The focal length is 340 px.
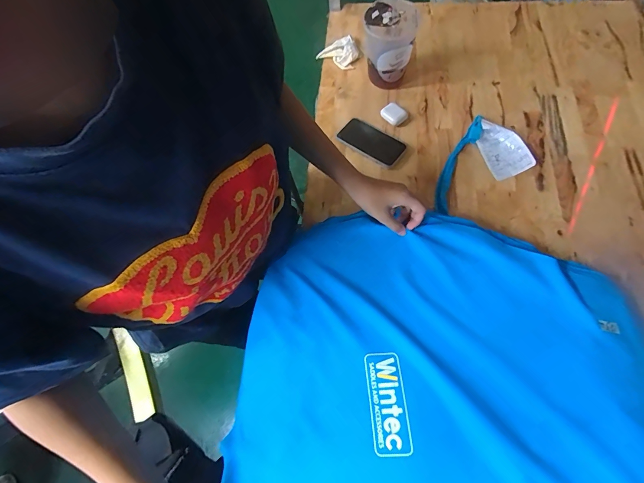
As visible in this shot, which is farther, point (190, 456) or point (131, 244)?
point (190, 456)

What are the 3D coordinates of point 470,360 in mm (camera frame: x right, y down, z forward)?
(215, 172, 487)

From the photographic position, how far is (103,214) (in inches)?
8.73

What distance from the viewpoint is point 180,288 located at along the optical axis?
308 mm

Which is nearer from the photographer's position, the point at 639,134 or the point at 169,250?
the point at 169,250

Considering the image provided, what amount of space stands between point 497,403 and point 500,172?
438mm

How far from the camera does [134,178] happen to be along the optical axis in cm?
22.1

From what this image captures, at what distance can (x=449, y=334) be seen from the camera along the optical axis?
1.649 feet

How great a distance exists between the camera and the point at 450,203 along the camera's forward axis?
64.8 cm

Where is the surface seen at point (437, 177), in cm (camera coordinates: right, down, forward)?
(23.1, -12.8, 67.2)

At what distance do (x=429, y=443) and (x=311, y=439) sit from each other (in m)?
0.156

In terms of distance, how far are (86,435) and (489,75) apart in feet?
3.126

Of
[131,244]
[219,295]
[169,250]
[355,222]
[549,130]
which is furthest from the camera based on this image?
[549,130]

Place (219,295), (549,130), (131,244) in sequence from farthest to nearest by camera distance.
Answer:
1. (549,130)
2. (219,295)
3. (131,244)

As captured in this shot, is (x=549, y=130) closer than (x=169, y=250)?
No

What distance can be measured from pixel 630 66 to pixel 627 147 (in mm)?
260

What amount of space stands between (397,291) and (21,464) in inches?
62.49

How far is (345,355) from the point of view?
1.631ft

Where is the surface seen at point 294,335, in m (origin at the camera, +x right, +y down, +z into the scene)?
(-0.043, 0.145, 0.522)

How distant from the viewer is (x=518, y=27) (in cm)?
83.1

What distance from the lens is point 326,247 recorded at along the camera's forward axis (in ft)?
1.892

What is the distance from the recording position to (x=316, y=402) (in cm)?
47.6

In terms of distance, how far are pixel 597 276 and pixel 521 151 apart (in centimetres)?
27.2
